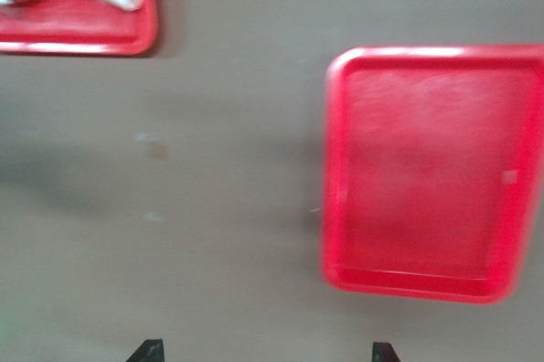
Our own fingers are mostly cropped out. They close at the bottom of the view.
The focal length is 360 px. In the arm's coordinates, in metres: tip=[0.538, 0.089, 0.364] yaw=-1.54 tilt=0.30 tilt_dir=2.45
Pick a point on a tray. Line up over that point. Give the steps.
Tray: at (442, 132)
Spot straight below the gripper: (334, 182)
Gap right in the picture ≈ 0.136 m
Gap up in the picture ≈ 0.065 m
Picture right, in the arm's axes = (cos(yaw), sin(yaw)) = (cos(-1.54), sin(-1.54)) = (0.031, -1.000)
Picture up, in the arm's axes = (-sin(yaw), cos(yaw)) = (1.000, 0.031)
Move = gap right * picture right + gap up * picture up = 0.136 * (0.031, -1.000) + 0.065 * (1.000, 0.031) = (0.069, -0.134) m
New position = tip + move = (0.538, 0.089) + (0.069, -0.134) = (0.607, -0.045) m
Length of the move = sqrt(0.069^2 + (-0.134)^2) = 0.151 m
Lined up before moving (within 0.02 m)? 0.151 >= 0.02, so no
